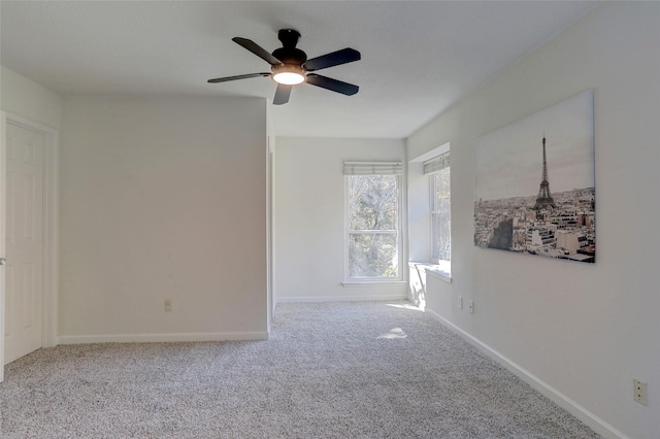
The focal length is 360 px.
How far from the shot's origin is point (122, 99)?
3523mm

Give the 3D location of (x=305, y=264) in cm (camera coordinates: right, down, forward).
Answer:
(-35, 65, 522)

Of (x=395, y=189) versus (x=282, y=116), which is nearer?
(x=282, y=116)

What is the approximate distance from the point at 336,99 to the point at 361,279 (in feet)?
9.11

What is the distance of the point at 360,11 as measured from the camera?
206 centimetres

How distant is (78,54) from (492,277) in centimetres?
368

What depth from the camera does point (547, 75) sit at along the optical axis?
7.90 feet

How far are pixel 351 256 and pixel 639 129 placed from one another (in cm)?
392

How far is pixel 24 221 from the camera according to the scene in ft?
10.4

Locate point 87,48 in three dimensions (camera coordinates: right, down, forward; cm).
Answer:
(-171, -121, 253)

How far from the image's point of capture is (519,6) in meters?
2.01

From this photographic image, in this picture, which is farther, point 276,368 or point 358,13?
point 276,368

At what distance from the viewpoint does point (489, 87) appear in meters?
3.10

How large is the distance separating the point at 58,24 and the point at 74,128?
1563 mm

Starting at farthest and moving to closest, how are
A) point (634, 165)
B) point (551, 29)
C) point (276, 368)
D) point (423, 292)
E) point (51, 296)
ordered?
point (423, 292) → point (51, 296) → point (276, 368) → point (551, 29) → point (634, 165)

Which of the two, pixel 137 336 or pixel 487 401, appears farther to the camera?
pixel 137 336

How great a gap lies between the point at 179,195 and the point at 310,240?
2132 millimetres

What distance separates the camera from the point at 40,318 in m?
3.37

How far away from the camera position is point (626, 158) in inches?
72.6

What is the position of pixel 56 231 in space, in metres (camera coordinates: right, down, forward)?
(-2.63, 0.11, 3.43)

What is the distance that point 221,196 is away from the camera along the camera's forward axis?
11.7ft

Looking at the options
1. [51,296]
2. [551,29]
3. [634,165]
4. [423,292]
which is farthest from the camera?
[423,292]

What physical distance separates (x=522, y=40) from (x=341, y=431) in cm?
271
